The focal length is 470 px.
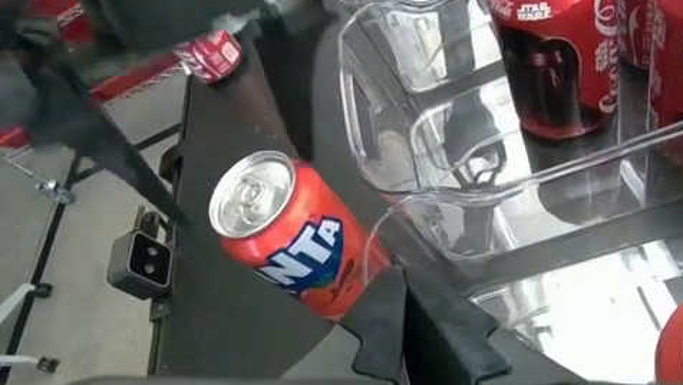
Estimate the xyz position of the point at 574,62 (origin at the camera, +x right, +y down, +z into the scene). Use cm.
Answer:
(13.0, -7.2, 25.4)

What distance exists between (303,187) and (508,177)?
6.18 inches

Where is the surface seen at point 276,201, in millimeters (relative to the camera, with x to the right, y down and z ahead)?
(-34, 5, 243)

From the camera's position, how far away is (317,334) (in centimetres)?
32.6

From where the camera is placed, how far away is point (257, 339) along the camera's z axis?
34.7 cm

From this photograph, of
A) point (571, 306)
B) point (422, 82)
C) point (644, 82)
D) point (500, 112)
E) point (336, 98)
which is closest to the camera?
point (571, 306)

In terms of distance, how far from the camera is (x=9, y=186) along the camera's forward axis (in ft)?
9.278

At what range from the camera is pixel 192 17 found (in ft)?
0.520

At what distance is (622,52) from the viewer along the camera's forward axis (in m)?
0.320

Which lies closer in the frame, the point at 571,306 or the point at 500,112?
the point at 571,306

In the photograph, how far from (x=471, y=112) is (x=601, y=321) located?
0.185 m

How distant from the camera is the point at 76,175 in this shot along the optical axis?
252.1 cm

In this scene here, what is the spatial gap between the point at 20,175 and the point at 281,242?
3199 millimetres

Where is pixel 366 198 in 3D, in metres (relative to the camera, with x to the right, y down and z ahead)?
(0.020, 0.005, 0.372)

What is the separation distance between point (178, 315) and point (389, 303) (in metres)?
0.360

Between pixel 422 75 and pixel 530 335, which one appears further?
pixel 422 75

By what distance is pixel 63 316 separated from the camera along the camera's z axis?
1.902 meters

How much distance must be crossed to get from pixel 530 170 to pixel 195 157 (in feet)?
1.151

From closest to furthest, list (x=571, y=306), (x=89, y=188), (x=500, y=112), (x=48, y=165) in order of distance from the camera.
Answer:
(x=571, y=306)
(x=500, y=112)
(x=89, y=188)
(x=48, y=165)

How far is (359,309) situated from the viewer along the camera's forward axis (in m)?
0.079

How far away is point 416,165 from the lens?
36.8 centimetres

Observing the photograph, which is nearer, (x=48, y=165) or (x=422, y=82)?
(x=422, y=82)

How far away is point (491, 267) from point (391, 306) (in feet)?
0.766
